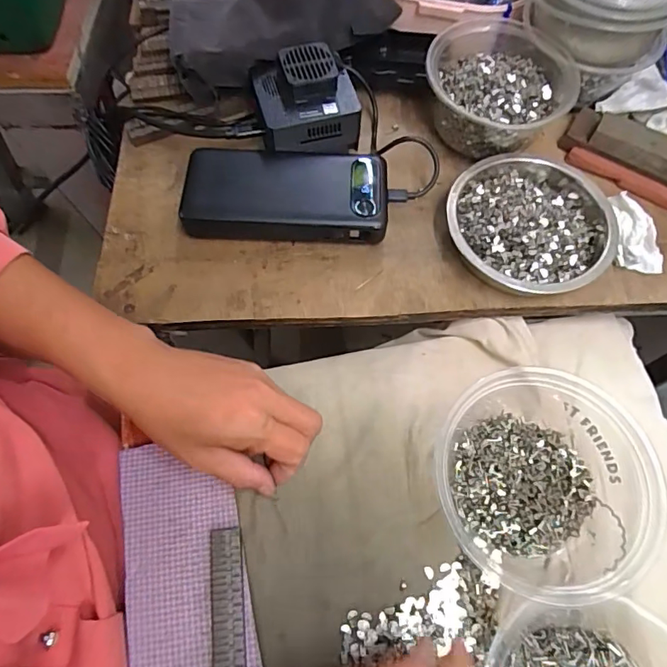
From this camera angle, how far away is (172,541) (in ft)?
1.069

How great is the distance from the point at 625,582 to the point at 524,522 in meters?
0.065

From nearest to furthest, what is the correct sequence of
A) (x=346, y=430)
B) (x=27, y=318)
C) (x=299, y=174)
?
(x=27, y=318)
(x=346, y=430)
(x=299, y=174)

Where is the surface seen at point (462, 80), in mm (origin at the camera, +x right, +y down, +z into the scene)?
(102, -200, 394)

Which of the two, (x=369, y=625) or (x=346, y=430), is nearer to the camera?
(x=369, y=625)

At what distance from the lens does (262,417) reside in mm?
284

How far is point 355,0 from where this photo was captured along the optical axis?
42.2 centimetres

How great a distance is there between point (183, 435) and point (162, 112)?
300 millimetres

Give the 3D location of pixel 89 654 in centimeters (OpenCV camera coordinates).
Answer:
(-13.4, 17.6, 27.3)

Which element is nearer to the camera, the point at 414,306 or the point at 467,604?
the point at 467,604

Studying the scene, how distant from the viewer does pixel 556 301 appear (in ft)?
1.220

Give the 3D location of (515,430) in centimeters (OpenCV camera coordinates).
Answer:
(12.9, 6.8, 35.2)

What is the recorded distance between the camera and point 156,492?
1.107 feet

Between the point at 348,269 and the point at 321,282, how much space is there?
0.024m

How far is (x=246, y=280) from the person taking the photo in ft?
1.237

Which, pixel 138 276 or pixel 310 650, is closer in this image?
pixel 310 650

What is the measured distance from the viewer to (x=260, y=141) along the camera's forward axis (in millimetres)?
407

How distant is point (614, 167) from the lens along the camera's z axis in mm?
418

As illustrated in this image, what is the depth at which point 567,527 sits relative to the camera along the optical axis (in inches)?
13.11

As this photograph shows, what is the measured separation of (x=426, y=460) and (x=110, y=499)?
9.00 inches

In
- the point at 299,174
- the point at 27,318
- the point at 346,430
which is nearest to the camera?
the point at 27,318

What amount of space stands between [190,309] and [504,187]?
0.264m

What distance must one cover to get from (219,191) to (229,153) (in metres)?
0.042
